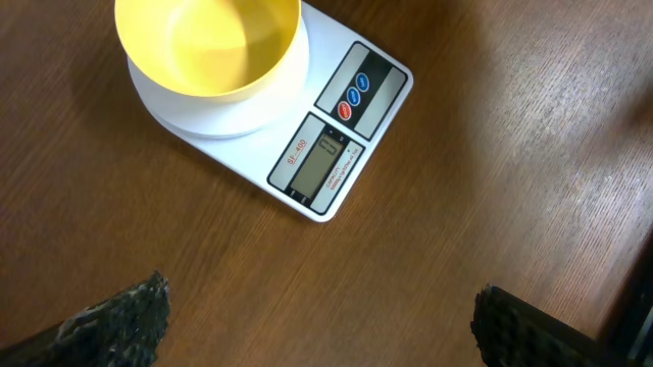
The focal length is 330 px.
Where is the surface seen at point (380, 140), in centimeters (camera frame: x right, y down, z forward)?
(4.6, -3.9, 29.1)

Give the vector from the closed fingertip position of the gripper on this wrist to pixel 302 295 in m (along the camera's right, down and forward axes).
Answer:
(-0.020, 0.060, 0.184)

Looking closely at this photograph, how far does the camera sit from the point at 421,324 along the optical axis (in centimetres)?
27.9

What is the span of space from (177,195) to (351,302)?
6.90 inches

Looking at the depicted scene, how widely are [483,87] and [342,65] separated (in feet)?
0.432

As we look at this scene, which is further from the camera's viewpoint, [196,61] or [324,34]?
[324,34]

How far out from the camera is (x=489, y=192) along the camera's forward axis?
0.954 feet

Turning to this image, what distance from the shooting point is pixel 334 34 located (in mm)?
277

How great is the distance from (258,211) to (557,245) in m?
0.263

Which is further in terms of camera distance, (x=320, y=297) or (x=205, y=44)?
(x=320, y=297)

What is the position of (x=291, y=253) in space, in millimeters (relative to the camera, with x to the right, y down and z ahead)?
(-30, 59, 282)

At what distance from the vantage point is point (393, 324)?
0.915 feet

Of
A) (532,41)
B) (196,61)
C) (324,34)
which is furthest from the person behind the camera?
(532,41)

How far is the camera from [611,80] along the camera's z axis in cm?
30.3

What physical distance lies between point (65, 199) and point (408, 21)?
13.50 inches

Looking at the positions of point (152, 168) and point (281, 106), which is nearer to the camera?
point (281, 106)

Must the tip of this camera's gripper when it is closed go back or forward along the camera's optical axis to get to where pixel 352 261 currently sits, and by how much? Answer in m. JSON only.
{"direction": "forward", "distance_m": 0.188}

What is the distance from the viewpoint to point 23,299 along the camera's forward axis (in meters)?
0.275

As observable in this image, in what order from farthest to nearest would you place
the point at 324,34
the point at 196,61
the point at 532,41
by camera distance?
the point at 532,41 → the point at 324,34 → the point at 196,61

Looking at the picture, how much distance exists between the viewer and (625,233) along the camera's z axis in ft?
0.953

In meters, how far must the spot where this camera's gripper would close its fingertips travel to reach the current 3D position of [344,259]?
0.191

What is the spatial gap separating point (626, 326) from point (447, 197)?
0.184 m

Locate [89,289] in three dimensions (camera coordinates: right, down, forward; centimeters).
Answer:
(-20.1, 8.9, 27.7)

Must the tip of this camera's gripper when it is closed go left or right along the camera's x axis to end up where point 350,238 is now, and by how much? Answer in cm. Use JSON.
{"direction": "right", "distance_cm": 2.1}

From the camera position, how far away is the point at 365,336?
278 millimetres

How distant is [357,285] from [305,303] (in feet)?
0.152

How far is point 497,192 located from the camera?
291 millimetres
